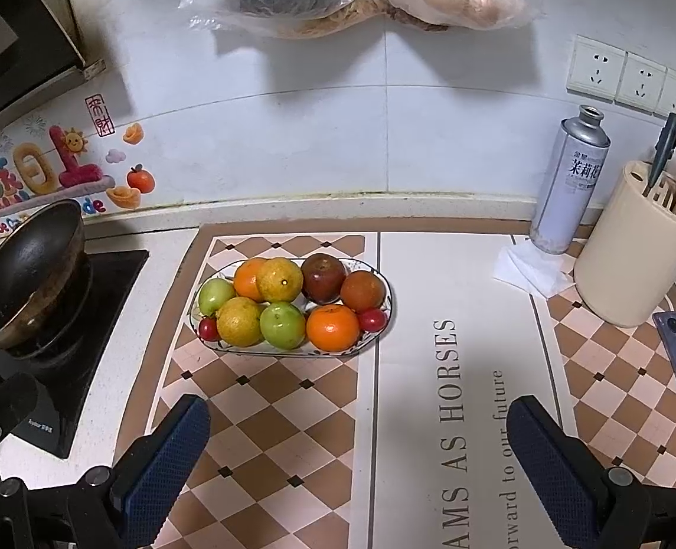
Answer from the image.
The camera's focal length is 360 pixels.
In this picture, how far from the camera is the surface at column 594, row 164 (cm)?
around 39.8 centimetres
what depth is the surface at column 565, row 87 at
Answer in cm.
around 40.3 centimetres
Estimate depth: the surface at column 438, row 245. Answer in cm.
around 56.6 centimetres
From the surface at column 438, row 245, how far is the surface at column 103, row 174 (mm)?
around 634 millimetres
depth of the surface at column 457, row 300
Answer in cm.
around 49.0 centimetres
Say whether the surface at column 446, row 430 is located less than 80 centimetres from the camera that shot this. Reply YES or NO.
YES
